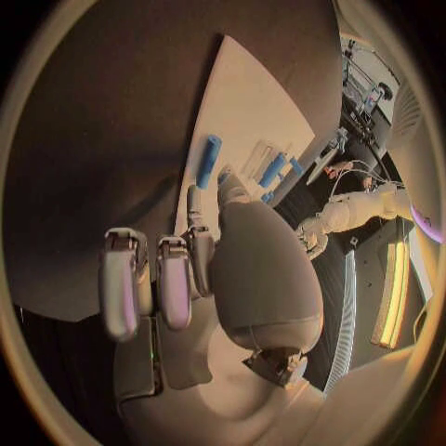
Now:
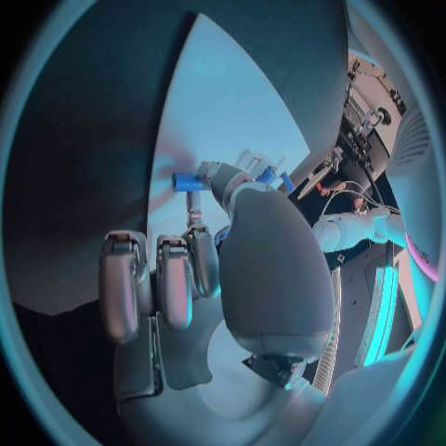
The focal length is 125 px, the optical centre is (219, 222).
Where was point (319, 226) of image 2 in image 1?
[328, 207]
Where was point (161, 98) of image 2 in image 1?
[198, 103]
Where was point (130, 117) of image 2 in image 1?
[174, 118]
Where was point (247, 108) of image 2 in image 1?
[261, 105]
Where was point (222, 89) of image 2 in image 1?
[243, 93]
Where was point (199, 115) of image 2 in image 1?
[226, 115]
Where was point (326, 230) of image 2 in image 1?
[336, 211]
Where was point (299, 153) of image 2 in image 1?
[305, 138]
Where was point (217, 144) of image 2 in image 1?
[238, 137]
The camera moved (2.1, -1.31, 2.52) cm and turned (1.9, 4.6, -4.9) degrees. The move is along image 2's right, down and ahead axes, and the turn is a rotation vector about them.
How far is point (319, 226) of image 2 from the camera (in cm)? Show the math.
Same point in image 1: (328, 207)
Lens distortion: too large to triangulate
Depth ≈ 36.3 cm
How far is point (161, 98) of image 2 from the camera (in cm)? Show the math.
Same point in image 1: (198, 103)
Lens distortion: too large to triangulate
Depth ≈ 6.2 cm
